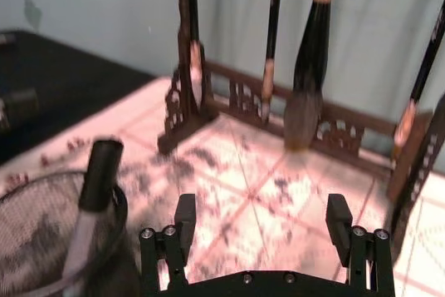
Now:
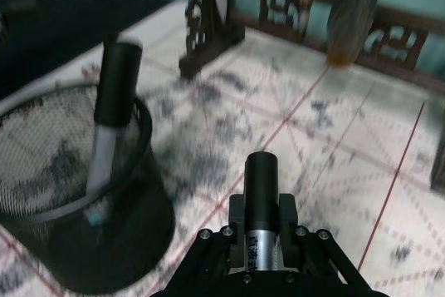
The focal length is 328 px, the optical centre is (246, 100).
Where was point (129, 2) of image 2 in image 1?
[116, 77]
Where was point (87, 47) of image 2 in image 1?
[73, 121]
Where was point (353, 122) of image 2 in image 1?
[310, 200]
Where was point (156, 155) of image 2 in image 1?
[130, 230]
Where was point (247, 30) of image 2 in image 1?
[222, 108]
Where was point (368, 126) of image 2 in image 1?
[323, 203]
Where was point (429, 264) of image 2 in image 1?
out of view
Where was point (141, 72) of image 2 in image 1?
[122, 147]
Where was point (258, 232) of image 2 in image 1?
out of view
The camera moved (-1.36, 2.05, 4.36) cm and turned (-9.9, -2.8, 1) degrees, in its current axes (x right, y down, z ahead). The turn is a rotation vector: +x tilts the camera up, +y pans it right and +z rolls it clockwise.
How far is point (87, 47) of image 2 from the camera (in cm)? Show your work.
In image 1: (73, 121)
Lens distortion: small
With the camera's turn undone = (73, 121) rotated by (9.9, 2.8, -1) degrees = (92, 67)
Parallax in y = 67 - 47 = 20 px
Pixels from centre = 67 - 100 = -33 px
Depth = (focal length × move down - pixels from centre × move ahead) / parallax = (328 × 2.05 - (-33) × 4.36) / 20 = (672.4 - (-143.88)) / 20 = 816.28 / 20 = 40.8 cm
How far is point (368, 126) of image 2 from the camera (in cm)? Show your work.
In image 1: (323, 203)
Lens distortion: small
With the camera's turn undone = (323, 203) rotated by (9.9, 2.8, -1) degrees = (338, 143)
Parallax in x = 338 - 368 = -30 px
Pixels from centre = 338 - 246 = 92 px
Depth = (focal length × move right - pixels from centre × move ahead) / parallax = (328 × (-1.36) - 92 × 4.36) / (-30) = (-446.08 - 401.12) / (-30) = -847.2 / (-30) = 28.2 cm
